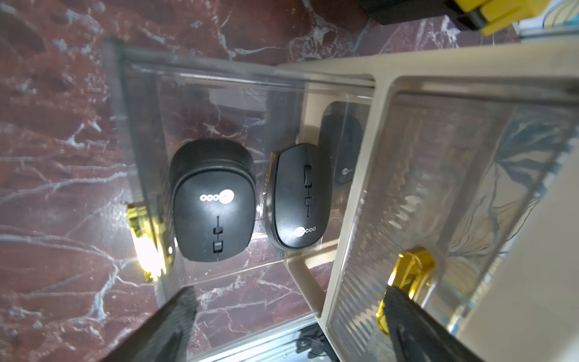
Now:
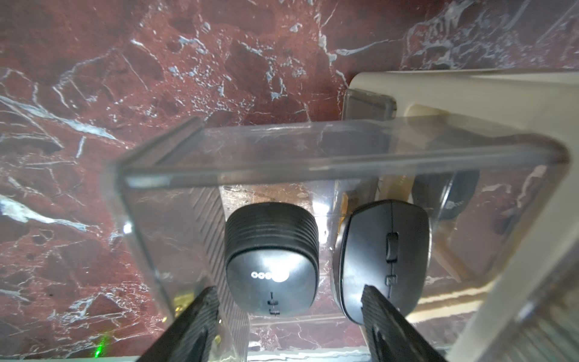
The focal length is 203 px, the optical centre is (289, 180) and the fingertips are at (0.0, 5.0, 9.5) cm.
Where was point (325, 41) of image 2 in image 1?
[224, 40]
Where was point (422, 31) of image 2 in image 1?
[299, 44]
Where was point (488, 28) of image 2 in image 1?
[341, 49]
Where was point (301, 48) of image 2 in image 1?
[203, 42]
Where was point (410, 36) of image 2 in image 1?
[291, 46]
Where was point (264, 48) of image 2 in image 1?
[166, 36]
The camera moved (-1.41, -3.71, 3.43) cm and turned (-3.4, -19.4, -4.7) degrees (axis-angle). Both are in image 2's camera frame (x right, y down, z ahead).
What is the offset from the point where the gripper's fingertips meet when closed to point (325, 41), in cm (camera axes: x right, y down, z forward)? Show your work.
Match in image 1: (224, 40)
Lens distortion: small, but non-square pixels can throw off triangulation
Depth ≈ 16.7 cm
Right of the camera ≈ 3.0 cm
Down from the camera ≈ -10.7 cm
Offset = (right, down, depth) − fingertips = (3.0, -10.7, 16.7) − (0.0, 5.0, 9.5) = (3.0, -15.7, 7.2) cm
Between the fingers? no
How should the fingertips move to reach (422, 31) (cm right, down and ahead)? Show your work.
Match in image 1: (299, 44)
Lens distortion: small
With the camera's turn undone = (299, 44) rotated by (3.4, 19.4, 4.7) degrees = (388, 17)
Shift in x = 388 − 422 = -34 px
Pixels from centre = 388 − 289 = 99 px
Depth = (focal length × move right − pixels from centre × move ahead) / shift = (203 × (-1.41) − 99 × 3.43) / (-34) = (-286.23 − 339.57) / (-34) = -625.8 / (-34) = 18.4 cm
Right of the camera ≈ 12.1 cm
Down from the camera ≈ -12.7 cm
Offset = (right, down, depth) − fingertips = (12.1, -12.7, 18.4) − (0.0, 5.0, 9.5) = (12.1, -17.7, 8.9) cm
Between the fingers? no
